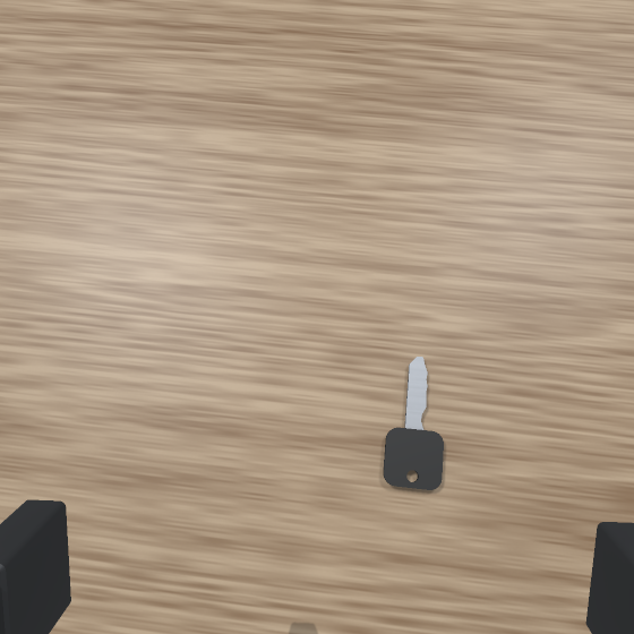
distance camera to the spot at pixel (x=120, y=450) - 20.0 centimetres
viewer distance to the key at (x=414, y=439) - 19.4 centimetres
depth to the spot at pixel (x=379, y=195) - 22.1 centimetres
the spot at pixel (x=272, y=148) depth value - 22.8 centimetres
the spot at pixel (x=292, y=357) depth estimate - 20.6 centimetres
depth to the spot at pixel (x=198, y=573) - 18.9 centimetres
